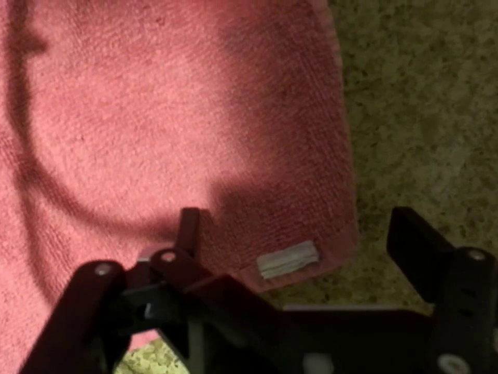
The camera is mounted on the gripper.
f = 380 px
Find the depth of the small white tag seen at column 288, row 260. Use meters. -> 0.16 m
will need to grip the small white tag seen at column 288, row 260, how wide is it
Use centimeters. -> 1 cm
